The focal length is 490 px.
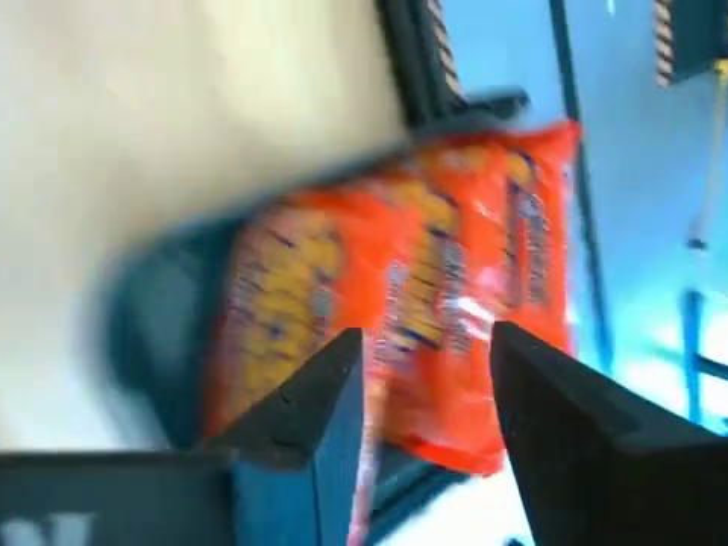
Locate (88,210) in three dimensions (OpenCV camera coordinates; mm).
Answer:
(-118, -27, 212)

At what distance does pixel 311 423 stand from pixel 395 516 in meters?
0.26

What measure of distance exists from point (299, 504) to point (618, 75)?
2.04 metres

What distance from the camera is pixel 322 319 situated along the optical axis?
0.585 feet

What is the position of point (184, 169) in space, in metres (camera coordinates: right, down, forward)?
(-0.083, -0.048, 0.229)

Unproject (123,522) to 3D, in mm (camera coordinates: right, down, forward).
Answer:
(-19, 20, 39)

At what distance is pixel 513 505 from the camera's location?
418 mm

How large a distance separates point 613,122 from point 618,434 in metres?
2.00

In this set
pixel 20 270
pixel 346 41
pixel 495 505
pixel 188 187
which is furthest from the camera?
pixel 495 505

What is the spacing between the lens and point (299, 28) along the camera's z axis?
244 millimetres

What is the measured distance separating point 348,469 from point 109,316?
17.9cm

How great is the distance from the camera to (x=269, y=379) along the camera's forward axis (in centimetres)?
19.2

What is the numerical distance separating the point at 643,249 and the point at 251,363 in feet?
7.21

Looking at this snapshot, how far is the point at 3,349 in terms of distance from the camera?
0.21m

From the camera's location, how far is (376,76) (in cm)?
27.1

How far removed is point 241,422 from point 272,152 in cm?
20.2

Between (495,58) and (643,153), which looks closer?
(495,58)

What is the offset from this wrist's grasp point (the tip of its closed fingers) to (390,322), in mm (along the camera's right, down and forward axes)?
(-3, 0, 72)

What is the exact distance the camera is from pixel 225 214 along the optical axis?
243 mm

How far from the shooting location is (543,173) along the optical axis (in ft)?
0.65

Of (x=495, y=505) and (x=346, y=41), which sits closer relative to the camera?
(x=346, y=41)

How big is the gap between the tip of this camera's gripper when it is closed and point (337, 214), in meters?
0.08

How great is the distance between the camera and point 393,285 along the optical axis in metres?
0.18

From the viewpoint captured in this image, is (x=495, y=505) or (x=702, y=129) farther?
(x=702, y=129)

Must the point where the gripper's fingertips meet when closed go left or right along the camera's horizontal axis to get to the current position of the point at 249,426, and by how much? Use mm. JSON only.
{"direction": "left", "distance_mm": 27}

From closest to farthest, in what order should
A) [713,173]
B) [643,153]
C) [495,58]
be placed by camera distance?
[495,58]
[643,153]
[713,173]

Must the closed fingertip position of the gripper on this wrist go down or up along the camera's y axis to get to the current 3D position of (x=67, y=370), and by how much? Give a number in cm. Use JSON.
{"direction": "down", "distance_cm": 2.5}
